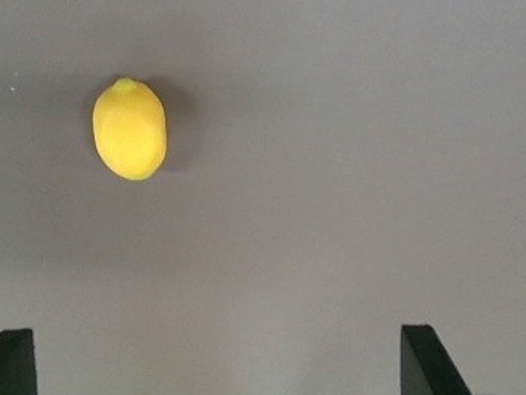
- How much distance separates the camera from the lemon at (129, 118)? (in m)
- Somewhere near 0.521 m.
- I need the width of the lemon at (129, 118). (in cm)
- About 6.2 cm, judging by the image.
